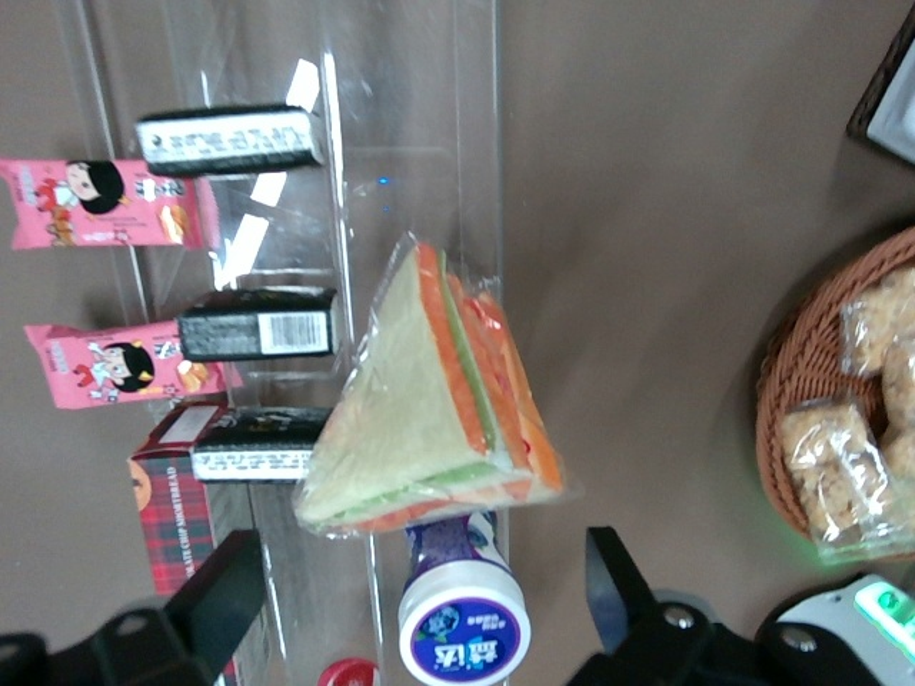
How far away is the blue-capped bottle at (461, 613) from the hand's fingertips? ~8.7 centimetres.
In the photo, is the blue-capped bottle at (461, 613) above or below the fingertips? Below.
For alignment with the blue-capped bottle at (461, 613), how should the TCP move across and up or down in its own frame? Right 0.8 centimetres, down 6.4 centimetres.
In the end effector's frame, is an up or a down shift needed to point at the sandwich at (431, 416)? Up.
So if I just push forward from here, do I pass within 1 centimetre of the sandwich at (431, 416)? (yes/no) No.
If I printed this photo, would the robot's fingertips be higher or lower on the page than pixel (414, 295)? Lower.
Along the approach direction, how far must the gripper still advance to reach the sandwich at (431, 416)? ~3.8 centimetres.
